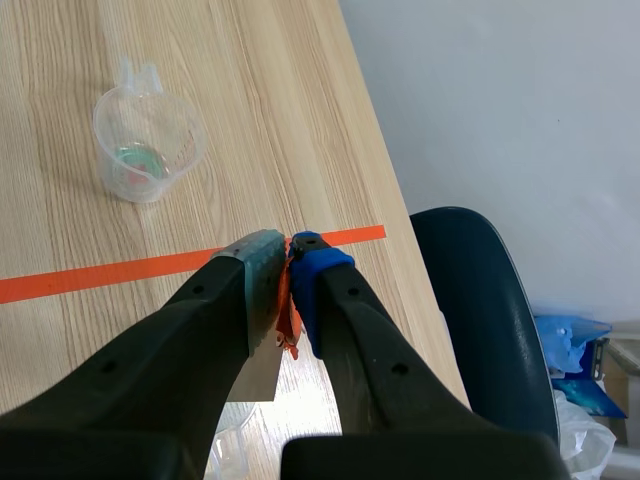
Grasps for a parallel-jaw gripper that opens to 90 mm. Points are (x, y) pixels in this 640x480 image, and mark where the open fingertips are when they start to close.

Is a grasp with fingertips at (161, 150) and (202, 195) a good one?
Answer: Yes

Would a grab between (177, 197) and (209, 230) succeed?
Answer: No

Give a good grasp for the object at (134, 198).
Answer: [[81, 114], [125, 132]]

